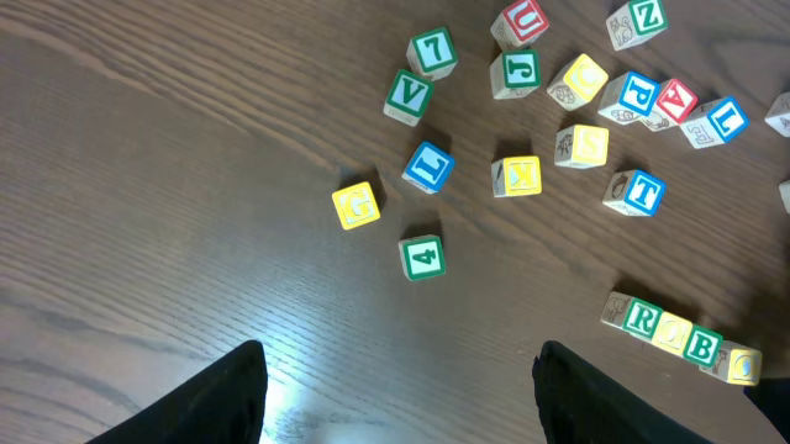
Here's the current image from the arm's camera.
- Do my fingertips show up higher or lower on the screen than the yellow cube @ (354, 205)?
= lower
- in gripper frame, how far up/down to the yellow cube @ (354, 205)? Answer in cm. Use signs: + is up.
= -5.1
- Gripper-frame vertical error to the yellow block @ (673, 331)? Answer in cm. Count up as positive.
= -15.8
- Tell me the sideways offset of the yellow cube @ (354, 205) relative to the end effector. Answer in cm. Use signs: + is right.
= -3.3
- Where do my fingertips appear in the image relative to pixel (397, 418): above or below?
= above
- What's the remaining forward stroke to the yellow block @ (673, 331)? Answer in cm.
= 19.1
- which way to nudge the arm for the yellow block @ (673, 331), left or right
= right
